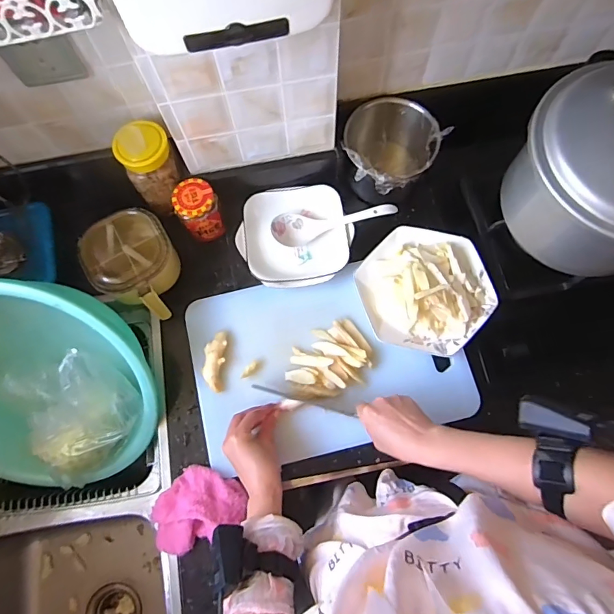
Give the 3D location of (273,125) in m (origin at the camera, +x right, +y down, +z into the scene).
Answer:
(-0.050, -0.270, 0.641)

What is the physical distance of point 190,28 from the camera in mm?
396

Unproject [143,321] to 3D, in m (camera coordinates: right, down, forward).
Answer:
(-0.304, 0.027, 0.802)

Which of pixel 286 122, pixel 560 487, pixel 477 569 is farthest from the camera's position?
pixel 286 122

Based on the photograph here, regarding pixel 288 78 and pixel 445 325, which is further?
pixel 445 325

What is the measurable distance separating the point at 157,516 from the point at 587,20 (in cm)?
100.8

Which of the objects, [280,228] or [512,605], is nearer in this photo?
[512,605]

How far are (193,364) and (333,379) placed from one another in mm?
232

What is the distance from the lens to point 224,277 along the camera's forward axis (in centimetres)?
76.5

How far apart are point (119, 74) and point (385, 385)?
0.61 meters

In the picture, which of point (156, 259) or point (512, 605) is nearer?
point (512, 605)

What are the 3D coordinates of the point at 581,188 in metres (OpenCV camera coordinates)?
(0.331, -0.143, 0.526)

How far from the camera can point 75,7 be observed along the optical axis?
1.335ft

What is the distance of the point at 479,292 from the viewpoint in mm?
702

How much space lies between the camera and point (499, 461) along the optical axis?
0.48 metres

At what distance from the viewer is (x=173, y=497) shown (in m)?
0.65

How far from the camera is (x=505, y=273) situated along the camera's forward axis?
74.8 centimetres

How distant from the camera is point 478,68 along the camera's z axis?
28.71 inches

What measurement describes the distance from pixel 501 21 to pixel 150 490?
907mm

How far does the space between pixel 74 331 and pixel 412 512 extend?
1.689 ft

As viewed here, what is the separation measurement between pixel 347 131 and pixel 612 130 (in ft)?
1.23

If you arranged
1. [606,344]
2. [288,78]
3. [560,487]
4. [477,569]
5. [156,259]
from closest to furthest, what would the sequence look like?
[477,569], [560,487], [288,78], [156,259], [606,344]

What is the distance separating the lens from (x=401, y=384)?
0.70m
